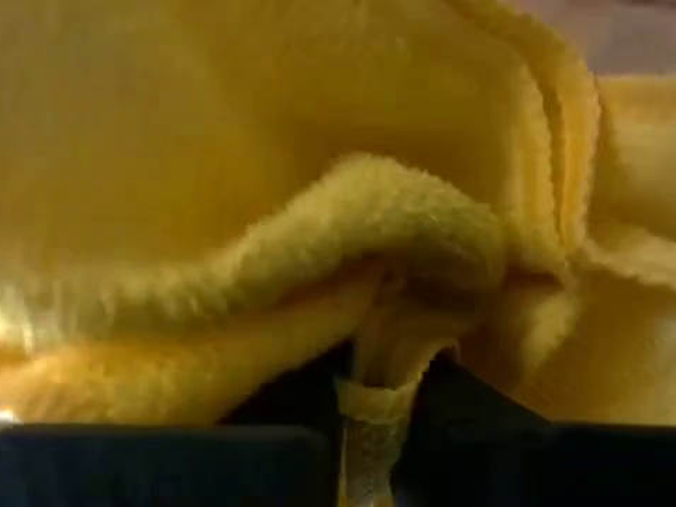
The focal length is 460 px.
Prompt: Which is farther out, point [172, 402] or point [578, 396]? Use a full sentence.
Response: Between point [172, 402] and point [578, 396], the object deeper in the scene is point [578, 396].

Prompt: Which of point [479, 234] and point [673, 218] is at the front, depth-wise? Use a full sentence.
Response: Of point [479, 234] and point [673, 218], the shallower in depth is point [479, 234].

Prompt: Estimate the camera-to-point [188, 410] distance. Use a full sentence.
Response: Measured from the camera, point [188, 410] is 66 mm away.

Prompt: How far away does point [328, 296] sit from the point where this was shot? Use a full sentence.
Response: Relative to the camera, point [328, 296] sits at a depth of 81 mm.

